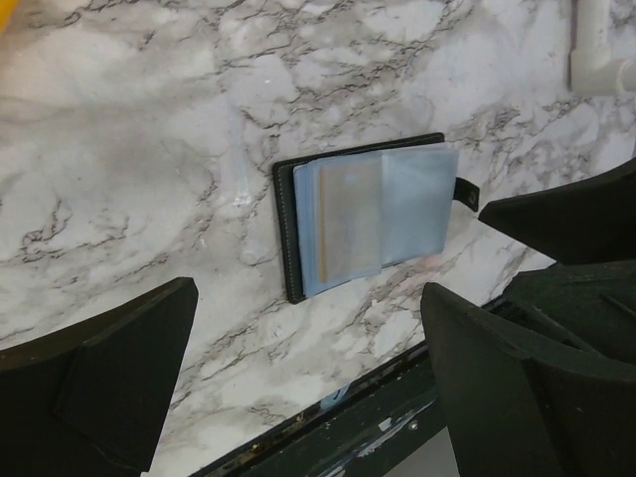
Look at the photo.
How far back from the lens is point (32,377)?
approximately 66 mm
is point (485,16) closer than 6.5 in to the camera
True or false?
false
